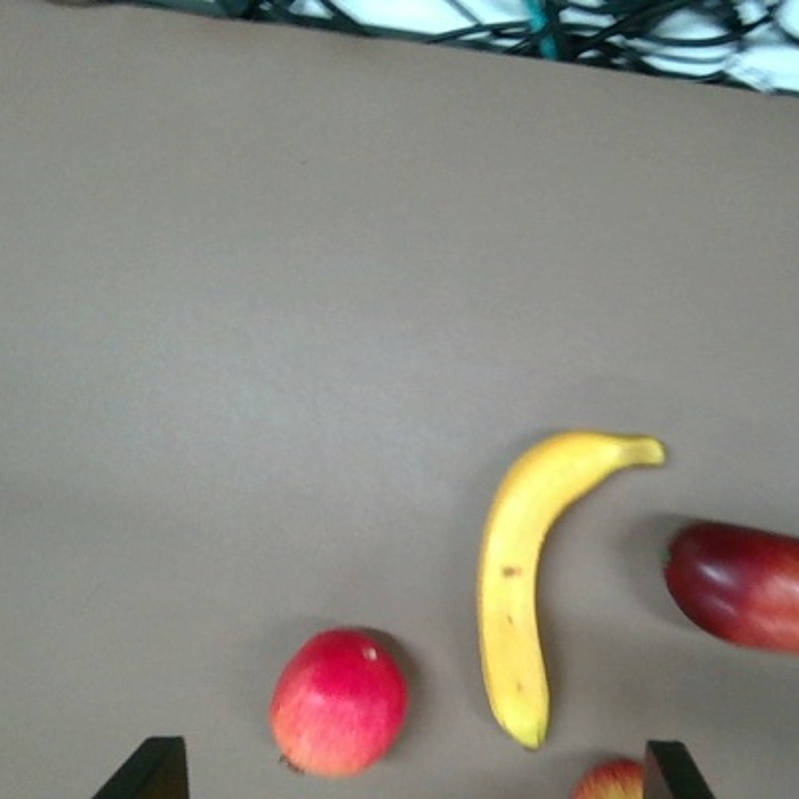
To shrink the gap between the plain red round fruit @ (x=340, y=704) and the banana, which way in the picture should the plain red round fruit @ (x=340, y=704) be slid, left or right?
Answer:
Right
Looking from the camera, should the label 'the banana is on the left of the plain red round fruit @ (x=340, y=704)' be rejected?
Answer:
Yes
